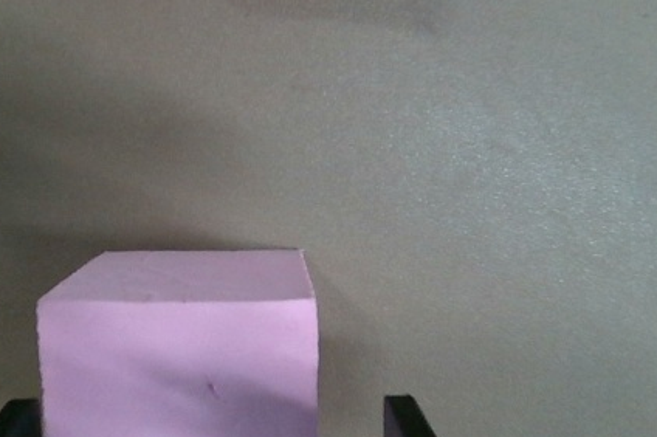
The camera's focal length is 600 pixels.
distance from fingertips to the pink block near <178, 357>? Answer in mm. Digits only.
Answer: 43
